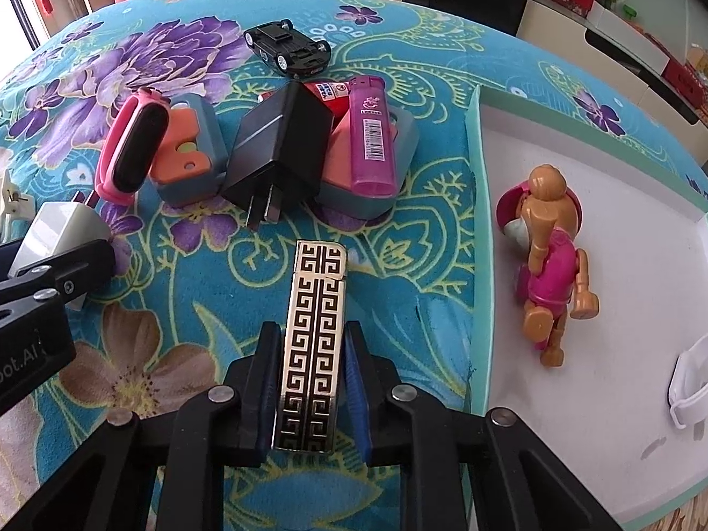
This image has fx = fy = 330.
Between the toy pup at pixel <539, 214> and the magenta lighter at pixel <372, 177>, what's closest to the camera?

The toy pup

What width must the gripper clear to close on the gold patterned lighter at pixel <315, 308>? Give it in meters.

About 0.020 meters

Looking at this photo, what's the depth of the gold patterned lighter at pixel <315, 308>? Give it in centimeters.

About 11.6 centimeters

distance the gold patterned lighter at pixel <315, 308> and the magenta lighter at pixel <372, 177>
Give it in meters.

About 0.056 meters

